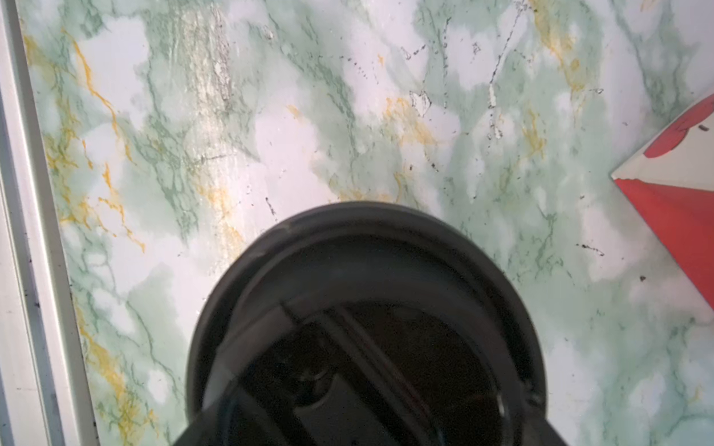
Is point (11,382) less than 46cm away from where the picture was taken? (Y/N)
Y.
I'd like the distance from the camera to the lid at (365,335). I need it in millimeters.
The lid at (365,335) sits about 80mm away.
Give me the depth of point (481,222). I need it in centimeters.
About 19.8cm from the camera.
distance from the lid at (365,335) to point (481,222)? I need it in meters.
Approximately 0.135m.
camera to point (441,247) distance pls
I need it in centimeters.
Roughly 9.3cm from the viewpoint.
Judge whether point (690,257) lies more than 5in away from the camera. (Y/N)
Y.
